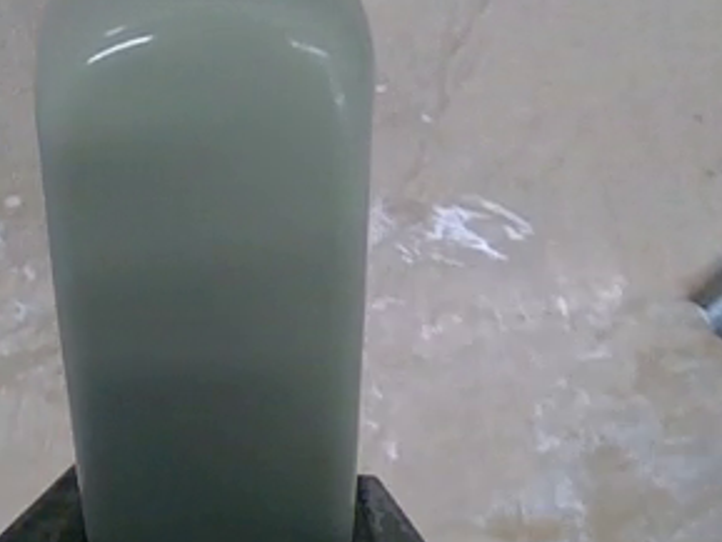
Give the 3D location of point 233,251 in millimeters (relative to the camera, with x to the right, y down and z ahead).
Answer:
(-11, -2, 88)

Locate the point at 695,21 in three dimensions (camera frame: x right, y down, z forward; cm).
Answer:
(7.5, -5.6, 24.9)

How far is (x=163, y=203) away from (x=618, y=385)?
0.21m

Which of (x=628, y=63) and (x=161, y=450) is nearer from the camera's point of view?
(x=161, y=450)

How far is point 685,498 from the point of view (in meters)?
0.29

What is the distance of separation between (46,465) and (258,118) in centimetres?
18.6

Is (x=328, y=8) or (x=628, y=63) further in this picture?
(x=628, y=63)

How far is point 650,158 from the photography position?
0.26m

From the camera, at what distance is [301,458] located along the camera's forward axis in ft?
0.33

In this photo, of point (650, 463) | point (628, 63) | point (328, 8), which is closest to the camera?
point (328, 8)

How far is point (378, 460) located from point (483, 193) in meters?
0.07

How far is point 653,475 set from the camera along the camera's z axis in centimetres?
28.3

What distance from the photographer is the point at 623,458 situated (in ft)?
0.92

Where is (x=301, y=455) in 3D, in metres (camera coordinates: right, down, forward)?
(-0.006, 0.018, 0.102)

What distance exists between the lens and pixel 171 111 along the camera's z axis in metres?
0.08

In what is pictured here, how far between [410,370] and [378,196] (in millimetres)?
44

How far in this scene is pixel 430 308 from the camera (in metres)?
0.26

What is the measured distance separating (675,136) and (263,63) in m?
0.19

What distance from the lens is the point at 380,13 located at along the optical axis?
233 millimetres

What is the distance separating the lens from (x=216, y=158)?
8.4 centimetres

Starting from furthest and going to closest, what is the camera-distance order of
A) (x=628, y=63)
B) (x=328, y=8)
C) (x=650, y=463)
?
(x=650, y=463), (x=628, y=63), (x=328, y=8)
